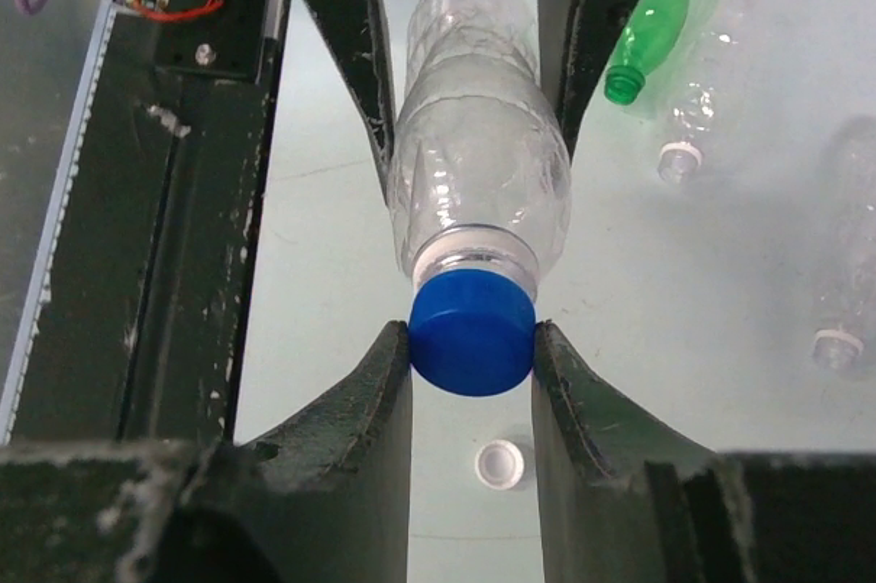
Pushing the green bottle near [658, 20] from its left side in the image, would it travel toward the middle or the edge of the photo?
=> the edge
If a spotlight sweeping sideways lit the white cap near [500, 456] first and then the green bottle near [658, 20], which way was it moving, right or left?
=> right
If the blue cap near [474, 311] and the green bottle near [658, 20] were slid sideways until both sat on one line of sight from the camera, which would block the view of the other, the green bottle near [658, 20] or the blue cap near [474, 311]?
=> the blue cap
Would the lens need a longer focus distance for the white cap near [500, 456] than for the blue cap near [474, 311]?
=> yes
